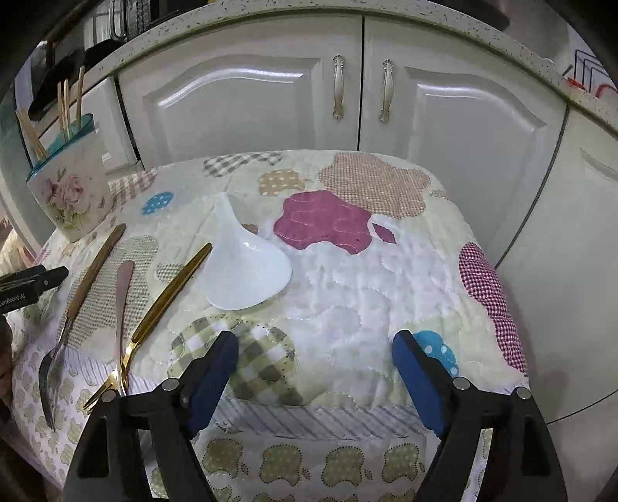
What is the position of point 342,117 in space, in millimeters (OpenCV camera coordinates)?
(49, -242, 311)

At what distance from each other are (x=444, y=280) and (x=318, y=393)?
0.103 meters

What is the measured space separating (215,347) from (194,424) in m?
0.038

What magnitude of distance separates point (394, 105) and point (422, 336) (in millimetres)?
344

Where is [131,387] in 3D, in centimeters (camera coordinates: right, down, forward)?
(-10.0, 6.4, 9.3)

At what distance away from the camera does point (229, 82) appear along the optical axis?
10.43 inches

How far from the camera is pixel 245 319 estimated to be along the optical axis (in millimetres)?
123

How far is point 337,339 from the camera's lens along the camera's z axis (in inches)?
4.53

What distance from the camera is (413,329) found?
0.382 feet

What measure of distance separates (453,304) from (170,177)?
12.80 inches

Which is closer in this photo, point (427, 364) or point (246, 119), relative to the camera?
point (427, 364)

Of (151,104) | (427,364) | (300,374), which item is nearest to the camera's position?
(427,364)

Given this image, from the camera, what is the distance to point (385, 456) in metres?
0.077

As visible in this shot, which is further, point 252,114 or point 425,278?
point 252,114

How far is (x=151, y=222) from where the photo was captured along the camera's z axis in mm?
189

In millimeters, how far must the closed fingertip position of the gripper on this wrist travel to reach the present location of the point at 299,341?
16

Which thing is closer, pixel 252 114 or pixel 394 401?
pixel 394 401

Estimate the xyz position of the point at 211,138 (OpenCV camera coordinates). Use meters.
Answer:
(-0.175, -0.237, 0.342)

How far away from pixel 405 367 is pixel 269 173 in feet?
0.704

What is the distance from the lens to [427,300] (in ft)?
0.419

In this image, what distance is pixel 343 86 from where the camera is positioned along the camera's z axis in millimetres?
267

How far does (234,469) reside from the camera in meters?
0.073

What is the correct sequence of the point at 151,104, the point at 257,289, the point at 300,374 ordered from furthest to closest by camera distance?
the point at 151,104 → the point at 257,289 → the point at 300,374

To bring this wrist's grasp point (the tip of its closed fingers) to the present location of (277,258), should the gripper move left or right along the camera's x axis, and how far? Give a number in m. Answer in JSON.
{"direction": "left", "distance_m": 0.023}

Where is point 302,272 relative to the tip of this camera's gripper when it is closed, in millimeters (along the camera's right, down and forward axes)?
(-6, -37, 14)

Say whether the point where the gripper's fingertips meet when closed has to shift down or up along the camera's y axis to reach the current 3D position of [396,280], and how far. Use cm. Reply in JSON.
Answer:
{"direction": "up", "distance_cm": 3.2}

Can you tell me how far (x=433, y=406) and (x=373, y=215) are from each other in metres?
0.147
